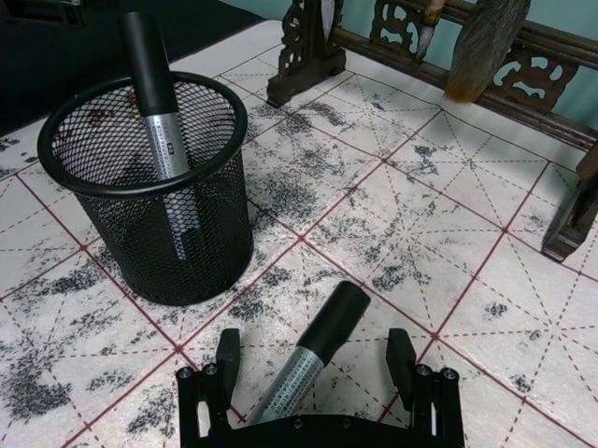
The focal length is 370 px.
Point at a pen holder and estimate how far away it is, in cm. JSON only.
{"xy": [94, 149], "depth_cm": 19.4}
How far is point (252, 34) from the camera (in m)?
0.422
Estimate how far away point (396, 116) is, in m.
0.329
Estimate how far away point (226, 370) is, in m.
0.140
